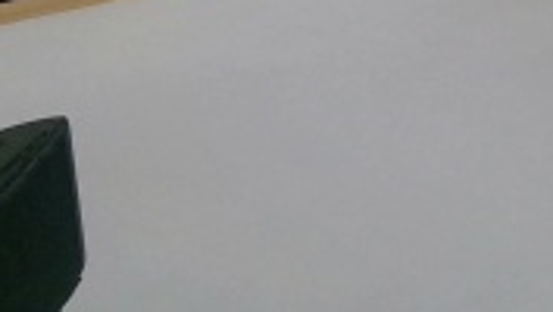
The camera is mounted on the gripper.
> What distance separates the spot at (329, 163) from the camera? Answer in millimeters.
270 millimeters or so.
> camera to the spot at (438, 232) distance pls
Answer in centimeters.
23.3 centimeters or so.
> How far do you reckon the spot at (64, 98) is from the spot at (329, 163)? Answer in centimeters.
13.5 centimeters
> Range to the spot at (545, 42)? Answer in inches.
14.0 inches.
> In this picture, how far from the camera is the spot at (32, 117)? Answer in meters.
About 0.310 meters from the camera.
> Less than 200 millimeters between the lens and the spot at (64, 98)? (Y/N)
N.
